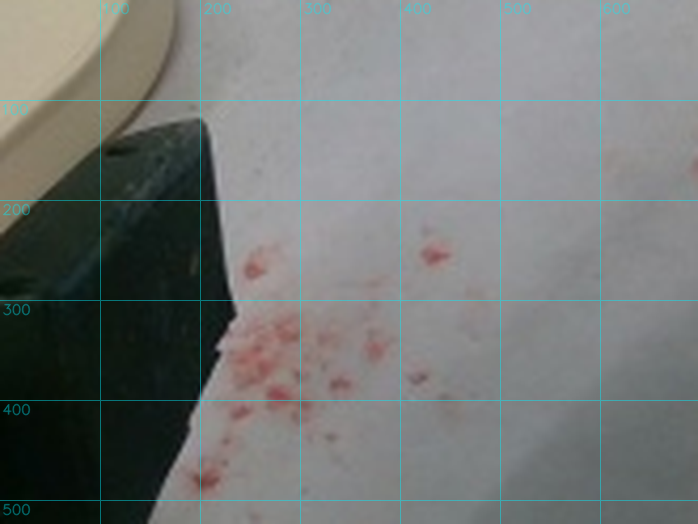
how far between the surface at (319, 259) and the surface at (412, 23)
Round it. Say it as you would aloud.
five centimetres
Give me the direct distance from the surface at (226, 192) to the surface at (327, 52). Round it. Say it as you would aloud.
three centimetres
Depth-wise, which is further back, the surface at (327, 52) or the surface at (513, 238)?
the surface at (327, 52)
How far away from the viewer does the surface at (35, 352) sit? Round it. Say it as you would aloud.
eight centimetres
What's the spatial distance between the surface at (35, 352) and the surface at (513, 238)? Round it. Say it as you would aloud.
nine centimetres
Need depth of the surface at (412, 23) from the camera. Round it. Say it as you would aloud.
seventeen centimetres
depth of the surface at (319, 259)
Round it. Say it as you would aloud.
sixteen centimetres
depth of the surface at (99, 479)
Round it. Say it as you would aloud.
eight centimetres
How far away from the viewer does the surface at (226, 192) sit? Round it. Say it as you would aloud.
seventeen centimetres
